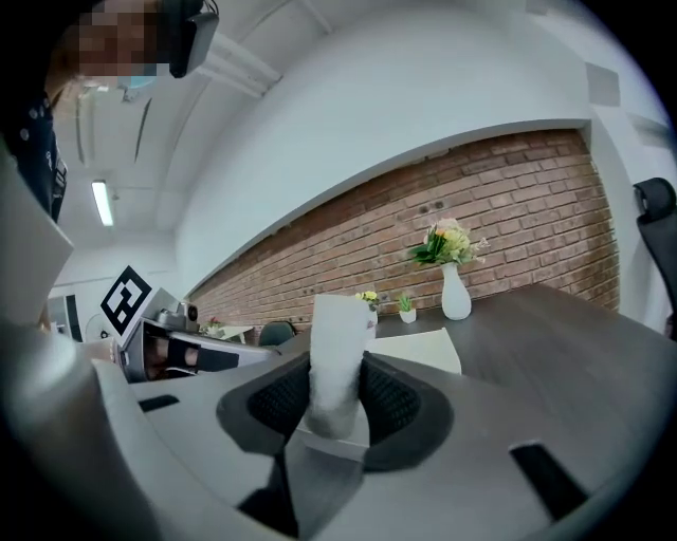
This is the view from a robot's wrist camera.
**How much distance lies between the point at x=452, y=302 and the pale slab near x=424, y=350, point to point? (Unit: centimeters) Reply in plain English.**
The 3D distance between the point at x=452, y=302 and the pale slab near x=424, y=350 comes to 30.4 cm.

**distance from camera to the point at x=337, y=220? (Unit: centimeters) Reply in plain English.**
Measured from the camera, the point at x=337, y=220 is 82.8 cm away.

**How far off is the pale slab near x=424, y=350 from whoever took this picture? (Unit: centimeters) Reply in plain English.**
Along the camera's viewing axis, the pale slab near x=424, y=350 is 26.1 cm out.

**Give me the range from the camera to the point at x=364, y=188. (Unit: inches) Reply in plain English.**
Seen from the camera, the point at x=364, y=188 lies at a depth of 29.2 in.

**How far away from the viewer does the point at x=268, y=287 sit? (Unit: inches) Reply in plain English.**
The camera is separated from the point at x=268, y=287 by 45.7 in.

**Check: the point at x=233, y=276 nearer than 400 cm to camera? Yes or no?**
yes

